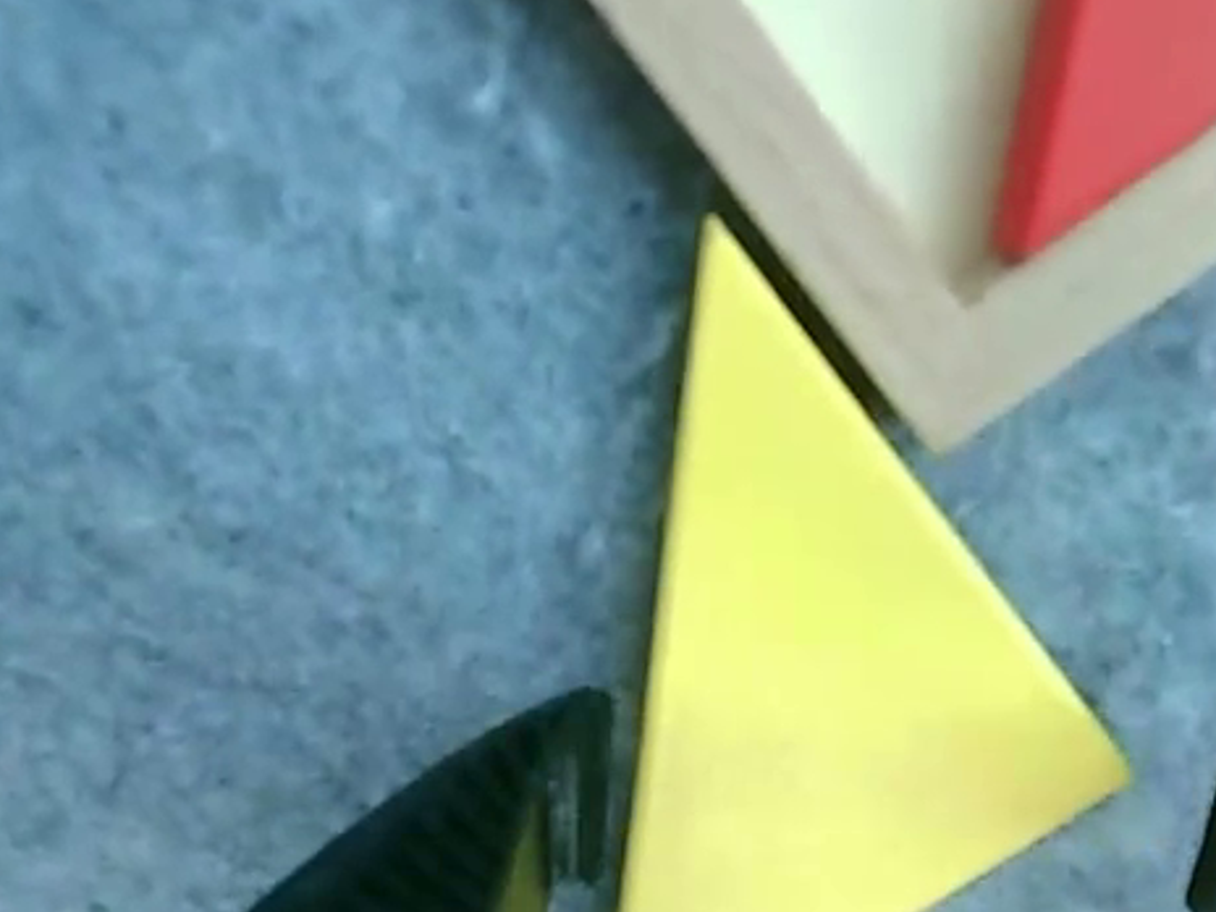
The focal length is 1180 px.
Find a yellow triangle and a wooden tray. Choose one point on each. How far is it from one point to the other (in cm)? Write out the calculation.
Yellow triangle: at (824, 708), depth: about 11.4 cm
Wooden tray: at (863, 315), depth: about 9.9 cm
Gap in the image plane: about 3.6 cm
Depth gap = 11.4 - 9.9 = 1.5 cm
Total distance = sqrt(gap in the image plane^2 + depth gap^2) = sqrt(3.6^2 + 1.5^2) = 3.9 cm
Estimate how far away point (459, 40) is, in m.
0.100
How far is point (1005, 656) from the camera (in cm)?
11.3
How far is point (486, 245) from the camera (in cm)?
10.5
